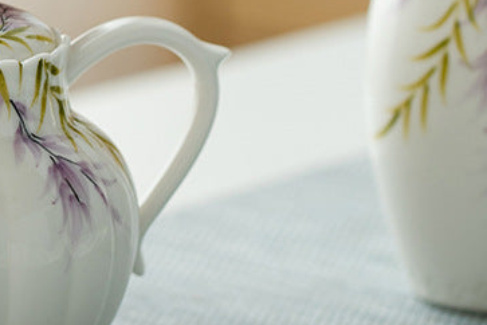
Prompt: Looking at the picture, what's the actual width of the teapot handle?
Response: roughly 3.7 centimetres

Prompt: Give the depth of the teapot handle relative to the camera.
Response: roughly 62.8 centimetres

